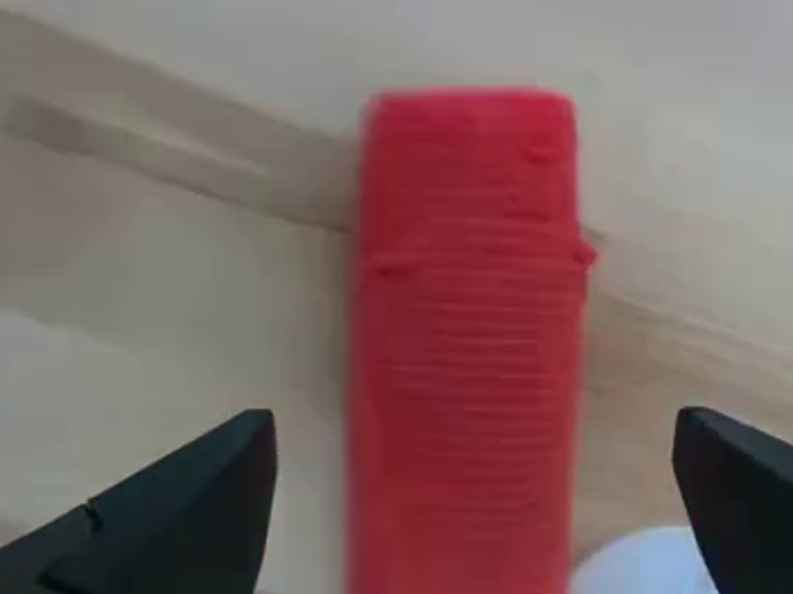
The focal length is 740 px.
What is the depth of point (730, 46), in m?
0.153
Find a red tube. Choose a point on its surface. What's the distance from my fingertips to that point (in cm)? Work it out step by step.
Where the fingertips would meet: pixel (498, 453), depth ~ 10.9 cm
Red tube: pixel (464, 373), depth ~ 12.7 cm
Forward = object depth - fingertip depth = 12.7 - 10.9 = 1.8 cm
Right of the fingertips ~ -0.4 cm
Down from the fingertips ~ -1.1 cm
Straight-line distance = sqrt(forward**2 + right**2 + down**2) = sqrt(1.8**2 + (-0.4)**2 + (-1.1)**2) = 2.1 cm
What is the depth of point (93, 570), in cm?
6.1
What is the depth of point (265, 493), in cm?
10.0
